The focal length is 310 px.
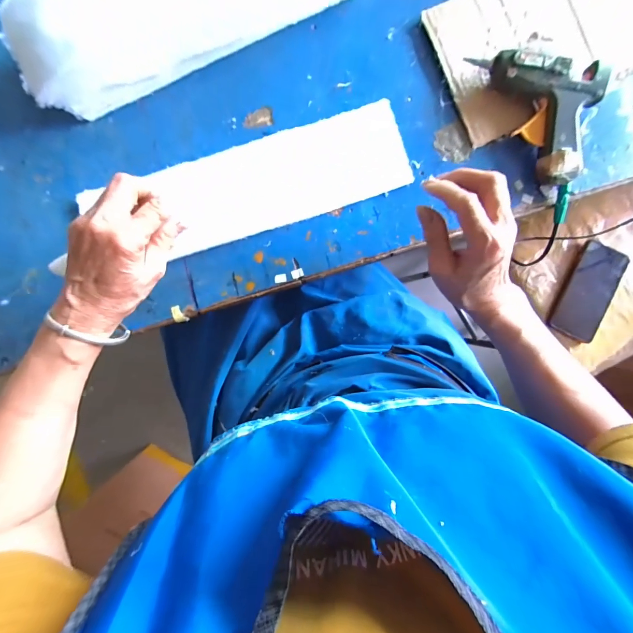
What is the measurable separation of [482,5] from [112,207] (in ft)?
1.342

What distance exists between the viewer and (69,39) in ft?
0.900

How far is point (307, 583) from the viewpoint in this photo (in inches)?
5.82

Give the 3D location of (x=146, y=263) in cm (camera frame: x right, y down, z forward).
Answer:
(-14.3, -4.5, 26.2)

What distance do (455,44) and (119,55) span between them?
1.087 ft

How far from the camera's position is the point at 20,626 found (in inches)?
7.16

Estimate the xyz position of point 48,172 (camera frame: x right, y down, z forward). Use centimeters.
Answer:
(-27.8, -14.9, 32.3)

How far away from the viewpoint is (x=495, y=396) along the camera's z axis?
0.386 m

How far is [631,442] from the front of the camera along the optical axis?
21.6 cm

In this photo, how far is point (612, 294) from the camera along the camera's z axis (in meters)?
0.542

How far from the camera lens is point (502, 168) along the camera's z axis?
0.332m

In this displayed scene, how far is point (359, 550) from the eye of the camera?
0.155 metres

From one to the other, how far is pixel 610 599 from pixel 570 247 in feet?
1.967

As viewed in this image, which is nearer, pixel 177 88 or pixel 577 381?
pixel 577 381

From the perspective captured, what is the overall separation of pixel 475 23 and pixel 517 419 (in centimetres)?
38.8

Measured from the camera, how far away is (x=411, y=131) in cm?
32.9

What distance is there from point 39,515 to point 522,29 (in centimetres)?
64.3

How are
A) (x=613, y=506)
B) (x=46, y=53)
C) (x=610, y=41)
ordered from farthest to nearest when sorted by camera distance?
(x=610, y=41) → (x=46, y=53) → (x=613, y=506)

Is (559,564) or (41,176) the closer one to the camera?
(559,564)

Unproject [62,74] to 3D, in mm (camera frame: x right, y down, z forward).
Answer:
(-232, -221, 285)

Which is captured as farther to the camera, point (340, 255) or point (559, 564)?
point (340, 255)

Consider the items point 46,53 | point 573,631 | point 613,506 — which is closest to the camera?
point 573,631

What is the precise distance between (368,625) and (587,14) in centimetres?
54.3
